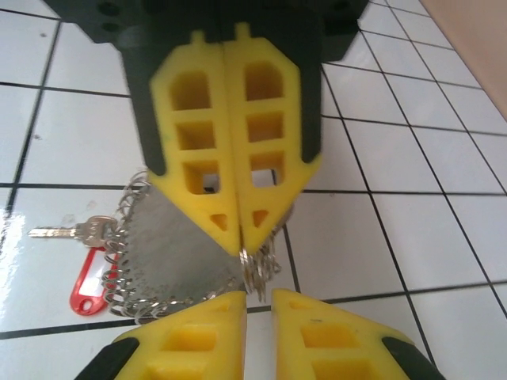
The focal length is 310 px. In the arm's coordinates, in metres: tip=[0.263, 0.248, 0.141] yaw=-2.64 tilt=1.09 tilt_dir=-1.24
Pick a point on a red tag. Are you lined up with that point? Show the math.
Red tag: at (87, 297)
Spot straight below the gripper: (195, 359)
Offset right in the image: about -0.072 m
Offset up in the image: about 0.034 m
Image right, in the arm's axes = (cos(yaw), sin(yaw)) = (cos(-2.64), sin(-2.64)) = (-0.877, -0.481)
Image up, in the arm's axes = (-sin(yaw), cos(yaw)) = (0.481, -0.877)
Move = offset right * image right + offset up * image up = -0.072 * (-0.877, -0.481) + 0.034 * (0.481, -0.877) = (0.079, 0.005) m
Target = tip + move = (0.263, 0.248) + (0.079, 0.005) = (0.342, 0.253) m
Distance to move = sqrt(0.079^2 + 0.005^2) = 0.079 m
Lined up (within 0.02 m)? 0.079 >= 0.02, so no
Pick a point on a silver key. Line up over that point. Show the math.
Silver key: at (90, 233)
Spot straight below the gripper: (195, 359)
Offset right in the image: about -0.080 m
Offset up in the image: about 0.076 m
Image right, in the arm's axes = (cos(yaw), sin(yaw)) = (cos(-2.64), sin(-2.64)) = (-0.877, -0.481)
Image up, in the arm's axes = (-sin(yaw), cos(yaw)) = (0.481, -0.877)
Move = offset right * image right + offset up * image up = -0.080 * (-0.877, -0.481) + 0.076 * (0.481, -0.877) = (0.107, -0.028) m
Target = tip + move = (0.263, 0.248) + (0.107, -0.028) = (0.370, 0.220) m
Distance to move = sqrt(0.107^2 + (-0.028)^2) = 0.111 m
Lined up before the move (within 0.02 m)? 0.111 >= 0.02, so no
